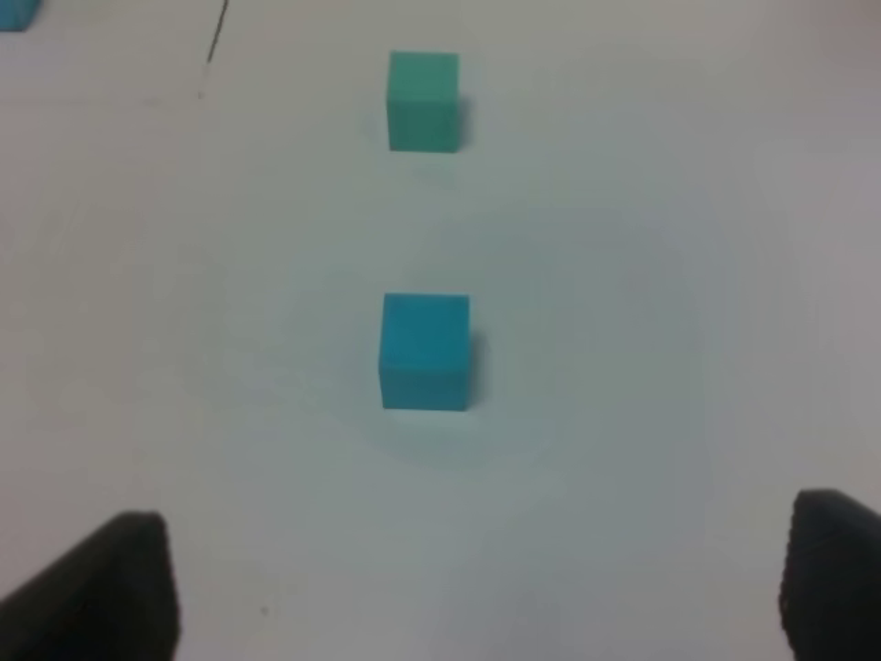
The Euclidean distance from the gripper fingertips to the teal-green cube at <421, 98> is 38.9 cm.
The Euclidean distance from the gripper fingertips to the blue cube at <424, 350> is 25.5 cm.
